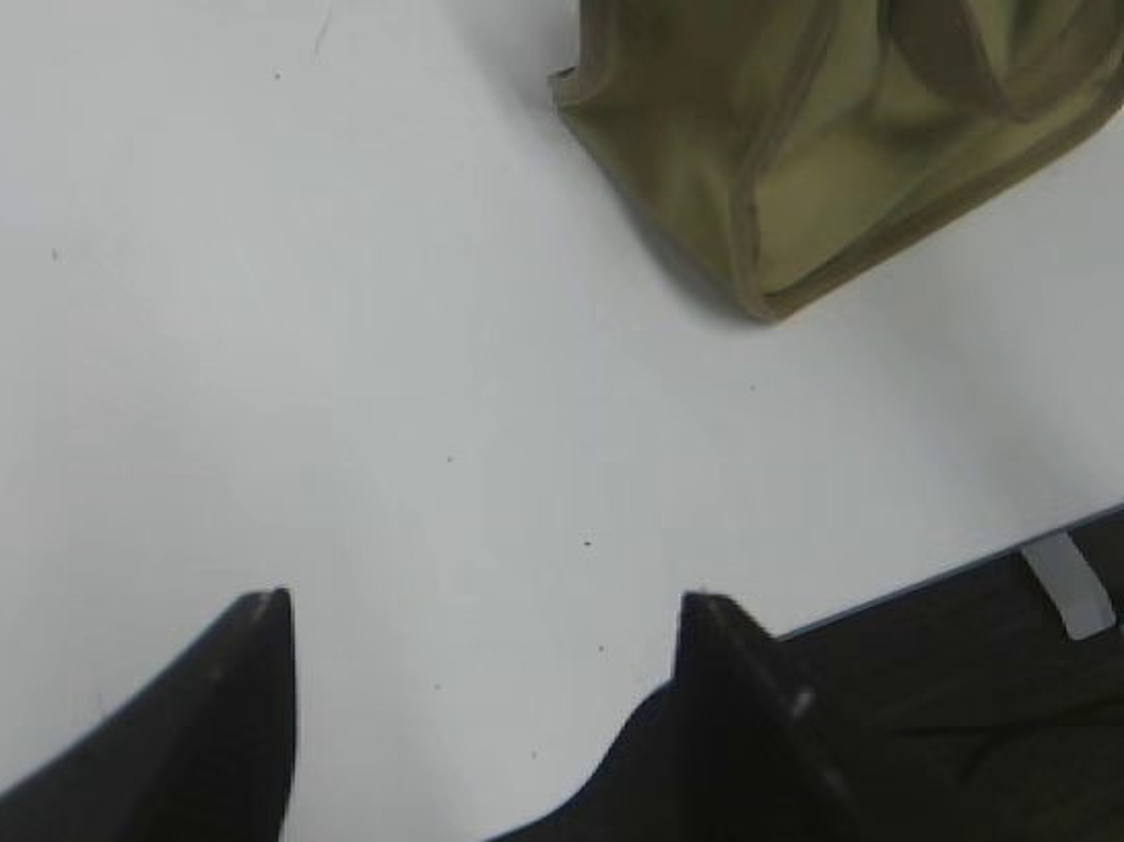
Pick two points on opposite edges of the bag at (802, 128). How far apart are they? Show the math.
Actual size ~ 22.8 cm
Edges: (570, 128), (1098, 128)
Size in the image = 1098 - 570 = 528 px
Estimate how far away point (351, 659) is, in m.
0.337
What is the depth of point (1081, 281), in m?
0.429
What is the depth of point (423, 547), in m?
0.357
